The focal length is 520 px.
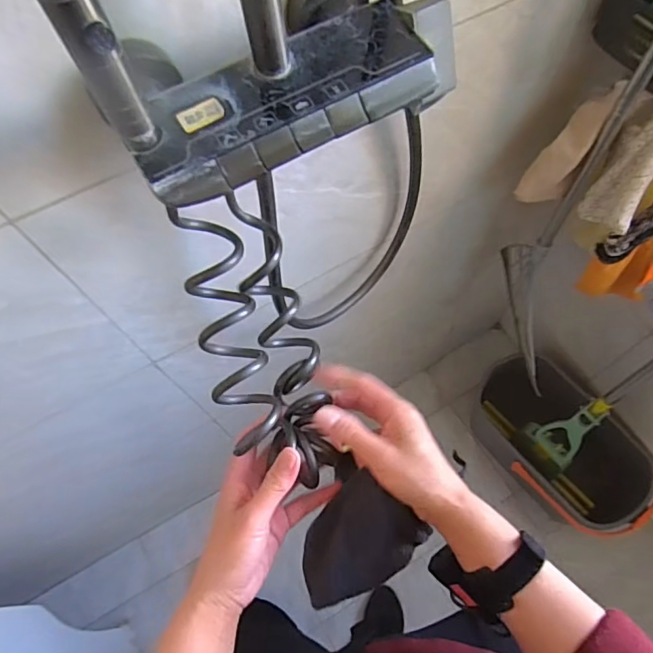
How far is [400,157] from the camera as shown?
601 millimetres

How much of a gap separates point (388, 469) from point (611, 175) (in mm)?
488

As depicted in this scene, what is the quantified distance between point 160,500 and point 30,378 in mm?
593

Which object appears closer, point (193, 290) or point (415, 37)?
point (415, 37)

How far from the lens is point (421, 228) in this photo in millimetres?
735

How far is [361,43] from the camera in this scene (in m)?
0.367

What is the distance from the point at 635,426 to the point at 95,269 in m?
1.129

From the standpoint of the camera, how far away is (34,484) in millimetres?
847

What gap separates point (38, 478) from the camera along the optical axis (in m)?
0.832

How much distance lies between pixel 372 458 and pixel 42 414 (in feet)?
1.516

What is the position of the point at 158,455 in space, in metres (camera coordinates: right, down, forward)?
(-0.294, 0.238, 0.938)

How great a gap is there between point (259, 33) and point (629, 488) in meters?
1.169

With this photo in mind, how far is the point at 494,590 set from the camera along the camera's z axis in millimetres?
364

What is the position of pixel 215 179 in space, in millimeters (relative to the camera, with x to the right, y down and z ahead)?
(-68, -90, 345)

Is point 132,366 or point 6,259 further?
point 132,366

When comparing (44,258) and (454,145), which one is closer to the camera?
(44,258)

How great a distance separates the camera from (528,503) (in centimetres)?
120.6

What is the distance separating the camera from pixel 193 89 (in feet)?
1.177

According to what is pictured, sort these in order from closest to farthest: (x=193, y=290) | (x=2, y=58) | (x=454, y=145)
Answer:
(x=2, y=58) → (x=193, y=290) → (x=454, y=145)

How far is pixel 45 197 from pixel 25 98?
0.267 ft

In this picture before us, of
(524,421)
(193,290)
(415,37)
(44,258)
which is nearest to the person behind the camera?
(415,37)

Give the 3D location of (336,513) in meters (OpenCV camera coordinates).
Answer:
(0.010, 0.161, 0.430)

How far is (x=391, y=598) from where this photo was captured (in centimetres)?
114.3
